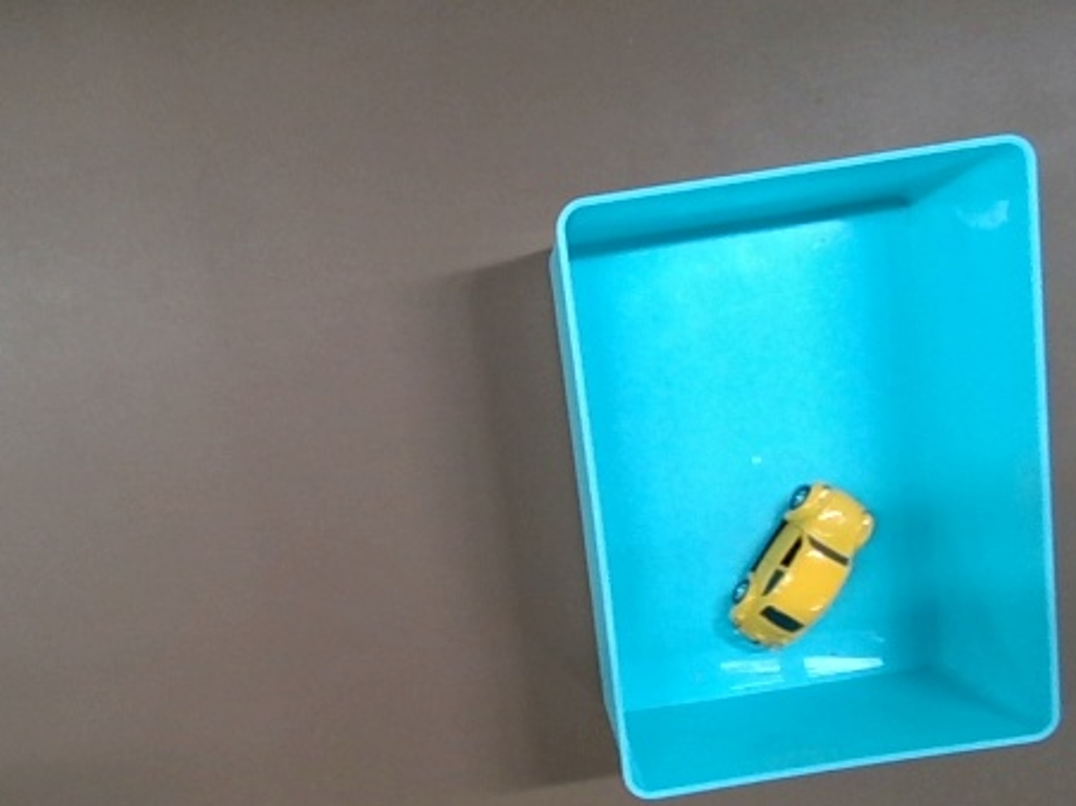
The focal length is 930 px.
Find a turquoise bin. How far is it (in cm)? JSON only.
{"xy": [781, 330], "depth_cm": 56.9}
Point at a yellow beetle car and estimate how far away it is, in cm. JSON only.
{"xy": [795, 580], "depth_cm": 55.8}
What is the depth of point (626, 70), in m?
0.54
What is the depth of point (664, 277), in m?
0.56
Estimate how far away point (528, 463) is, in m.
0.58
